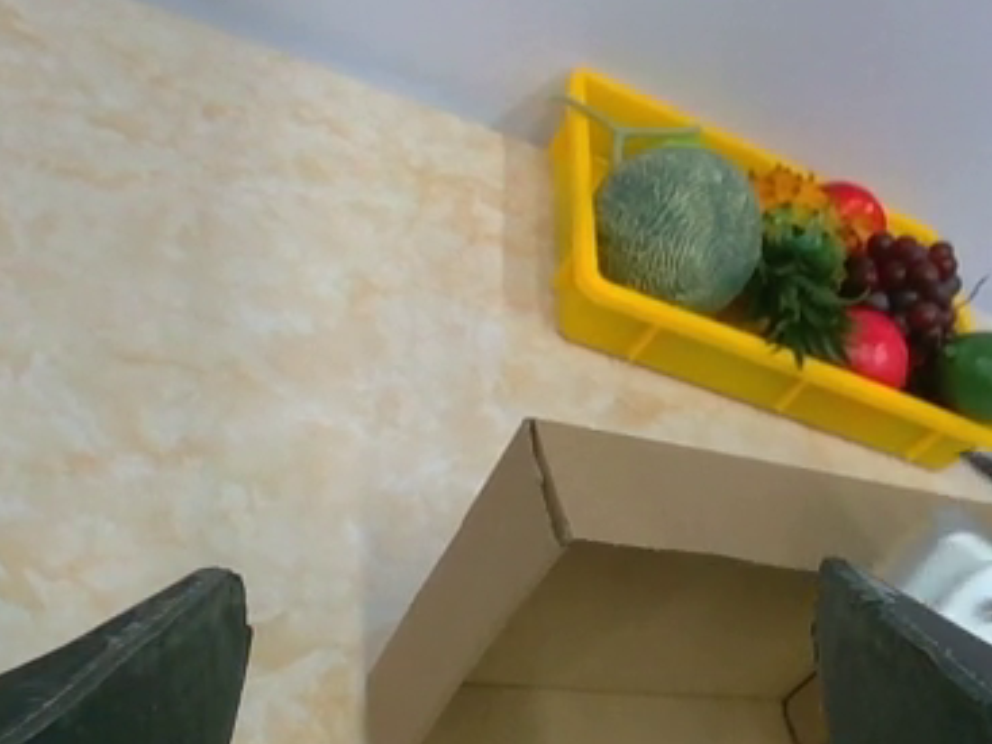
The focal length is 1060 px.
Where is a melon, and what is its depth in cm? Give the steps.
Position in the image: (677, 209)
Edges: (598, 229), (758, 229)
Size in the image = 758 - 598 = 160 px
Actual size: about 10.4 cm
Depth = focal length * actual size / size in the image = 1060 * 10.4 / 160 = 68.9 cm
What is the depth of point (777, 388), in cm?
74.4
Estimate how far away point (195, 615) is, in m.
0.12
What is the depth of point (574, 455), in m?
0.39
